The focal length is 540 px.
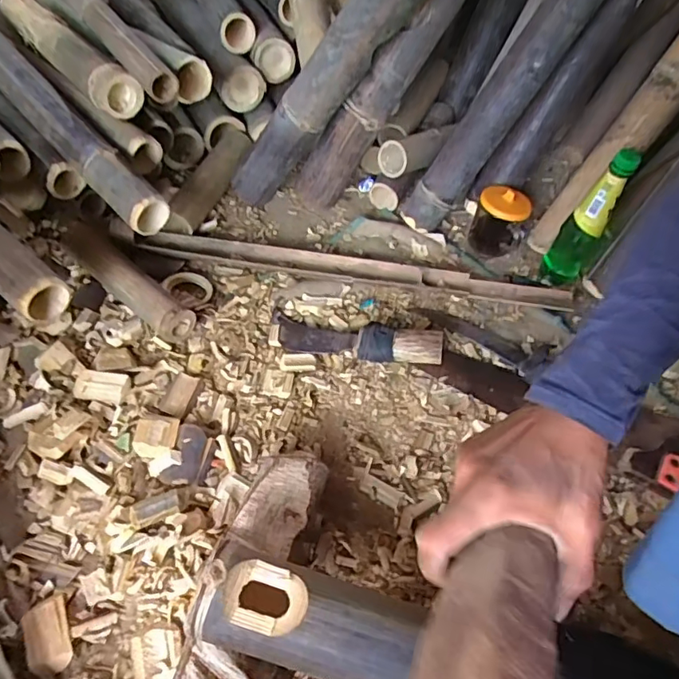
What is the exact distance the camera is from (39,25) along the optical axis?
0.831 metres

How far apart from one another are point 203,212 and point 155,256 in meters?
0.110

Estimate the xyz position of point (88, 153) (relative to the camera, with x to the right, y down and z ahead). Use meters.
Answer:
(-0.327, -0.241, 0.706)

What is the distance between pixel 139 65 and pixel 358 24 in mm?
276

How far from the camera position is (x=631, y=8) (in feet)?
2.377

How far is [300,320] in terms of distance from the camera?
0.753 metres

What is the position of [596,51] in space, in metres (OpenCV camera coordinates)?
(0.348, -0.388, 0.745)

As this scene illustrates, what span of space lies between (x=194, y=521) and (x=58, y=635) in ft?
0.492

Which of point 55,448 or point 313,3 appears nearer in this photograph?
point 55,448

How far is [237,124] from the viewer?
935 mm

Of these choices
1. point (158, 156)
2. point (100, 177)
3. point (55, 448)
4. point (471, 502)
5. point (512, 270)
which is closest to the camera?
point (471, 502)

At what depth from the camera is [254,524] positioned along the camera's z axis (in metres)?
0.528

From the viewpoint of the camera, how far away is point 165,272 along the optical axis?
2.573ft

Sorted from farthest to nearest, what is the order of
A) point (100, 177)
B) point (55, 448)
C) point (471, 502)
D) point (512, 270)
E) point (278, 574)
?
point (512, 270) > point (100, 177) > point (55, 448) > point (278, 574) > point (471, 502)

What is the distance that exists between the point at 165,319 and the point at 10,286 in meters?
0.169

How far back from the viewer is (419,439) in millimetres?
657

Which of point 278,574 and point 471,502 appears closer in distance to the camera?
point 471,502

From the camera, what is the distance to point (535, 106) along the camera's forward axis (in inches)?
30.70

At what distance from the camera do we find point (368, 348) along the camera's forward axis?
701 millimetres

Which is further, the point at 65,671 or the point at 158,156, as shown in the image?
the point at 158,156

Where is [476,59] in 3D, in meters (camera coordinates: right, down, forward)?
(0.256, -0.519, 1.023)

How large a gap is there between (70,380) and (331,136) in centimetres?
50.1

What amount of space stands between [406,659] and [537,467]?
0.664 ft
